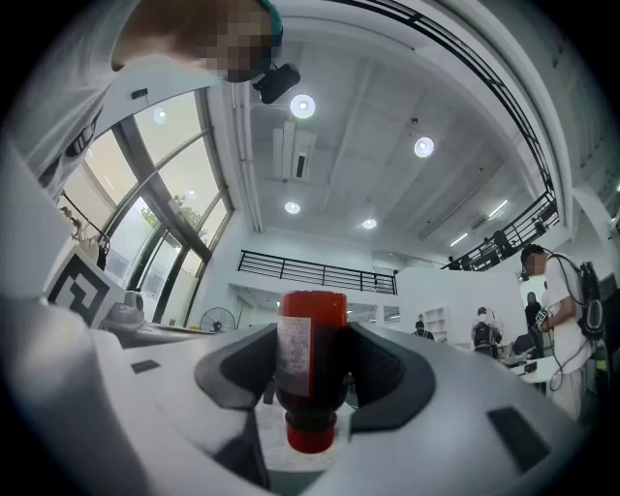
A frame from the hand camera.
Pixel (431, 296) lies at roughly 3.635 m from the camera.
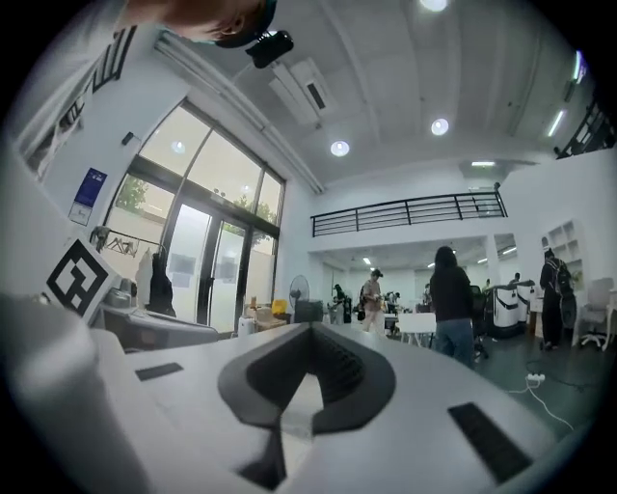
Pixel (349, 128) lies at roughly 3.856 m from the camera.
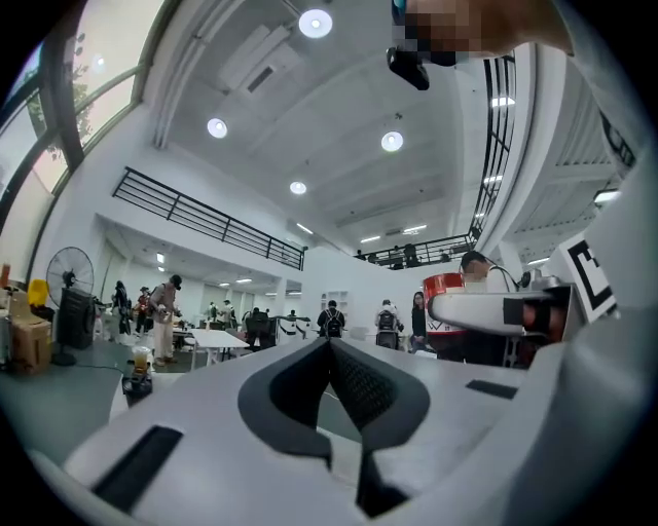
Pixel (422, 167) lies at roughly 4.666 m from the camera.
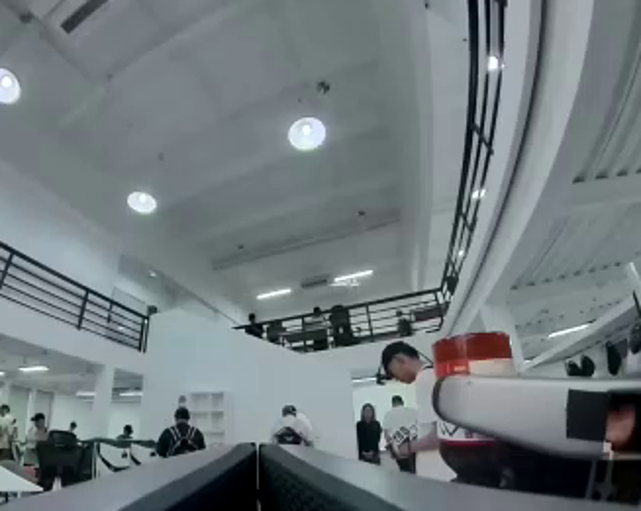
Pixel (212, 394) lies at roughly 4.303 m from the camera.
